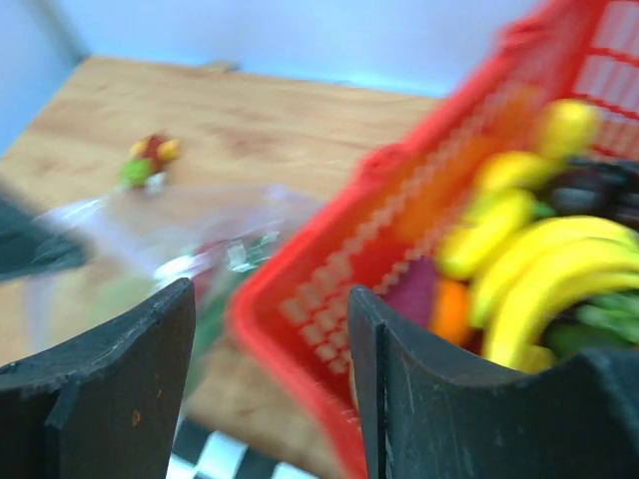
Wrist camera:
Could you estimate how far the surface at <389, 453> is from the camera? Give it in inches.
The camera is 3.4 in from the surface at <389, 453>.

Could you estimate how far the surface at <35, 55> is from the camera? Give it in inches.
The camera is 30.3 in from the surface at <35, 55>.

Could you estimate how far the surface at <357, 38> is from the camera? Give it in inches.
The camera is 25.0 in from the surface at <357, 38>.

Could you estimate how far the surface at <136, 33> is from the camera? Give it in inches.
The camera is 30.2 in from the surface at <136, 33>.

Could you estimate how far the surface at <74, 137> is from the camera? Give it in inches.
The camera is 27.2 in from the surface at <74, 137>.

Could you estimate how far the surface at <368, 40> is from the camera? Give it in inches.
The camera is 24.9 in from the surface at <368, 40>.

